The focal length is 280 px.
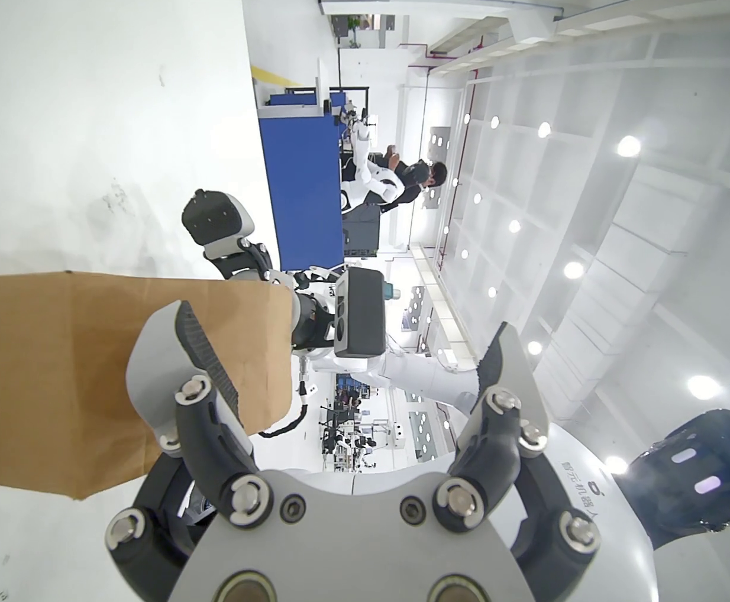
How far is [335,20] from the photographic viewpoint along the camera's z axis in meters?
5.488

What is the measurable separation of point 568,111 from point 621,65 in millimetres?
894

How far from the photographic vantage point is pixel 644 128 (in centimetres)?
372.8

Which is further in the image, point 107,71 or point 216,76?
point 216,76

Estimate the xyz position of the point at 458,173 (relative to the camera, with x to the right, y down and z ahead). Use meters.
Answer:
(2.306, -3.156, 7.168)

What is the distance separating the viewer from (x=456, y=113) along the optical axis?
21.954 feet

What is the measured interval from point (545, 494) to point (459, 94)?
8.343m

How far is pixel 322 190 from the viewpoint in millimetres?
1103

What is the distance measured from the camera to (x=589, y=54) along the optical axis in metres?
4.192

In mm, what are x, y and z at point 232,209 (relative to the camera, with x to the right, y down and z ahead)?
(-102, -70, 213)

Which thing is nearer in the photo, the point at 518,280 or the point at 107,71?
the point at 107,71

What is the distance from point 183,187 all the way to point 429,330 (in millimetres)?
7276

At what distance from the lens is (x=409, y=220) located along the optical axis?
24.239 ft

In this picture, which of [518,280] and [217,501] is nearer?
[217,501]

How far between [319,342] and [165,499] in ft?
0.734

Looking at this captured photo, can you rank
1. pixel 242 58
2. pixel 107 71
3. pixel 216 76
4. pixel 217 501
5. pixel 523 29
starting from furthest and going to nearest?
pixel 523 29 → pixel 242 58 → pixel 216 76 → pixel 107 71 → pixel 217 501

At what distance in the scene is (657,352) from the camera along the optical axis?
3.732 metres

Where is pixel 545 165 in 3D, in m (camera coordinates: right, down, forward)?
(3.160, -2.374, 5.050)

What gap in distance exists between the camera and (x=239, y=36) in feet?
1.360

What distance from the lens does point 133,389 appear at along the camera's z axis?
0.236 feet

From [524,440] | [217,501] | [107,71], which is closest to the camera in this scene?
[217,501]

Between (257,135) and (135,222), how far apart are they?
372 mm

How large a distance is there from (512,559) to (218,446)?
6.7 cm
